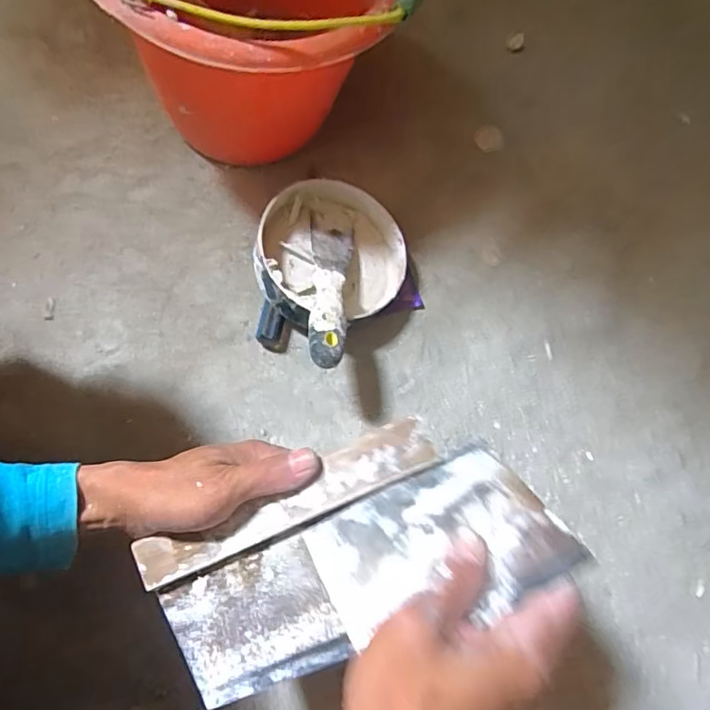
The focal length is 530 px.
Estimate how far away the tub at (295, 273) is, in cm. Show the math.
Endpoints: (253, 258), (408, 258)
Physical size ≈ 15.3 cm
Size in the image = 408 − 253 = 155 px
Distance from the camera = focal length × physical size / size in the image = 530 × 15.3 / 155 = 52.3 cm
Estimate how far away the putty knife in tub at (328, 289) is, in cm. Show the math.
Endpoints: (332, 228), (329, 369)
Physical size ≈ 13.1 cm
Size in the image = √((332 − 329)² + (369 − 228)²) = 141 px
Distance from the camera = focal length × physical size / size in the image = 530 × 13.1 / 141 = 49.2 cm
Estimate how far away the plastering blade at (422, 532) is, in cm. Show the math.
Endpoints: (337, 616), (555, 515)
Physical size ≈ 12.5 cm
Size in the image = √((555 − 337)² + (616 − 515)²) = 240 px
Distance from the camera = focal length × physical size / size in the image = 530 × 12.5 / 240 = 27.6 cm
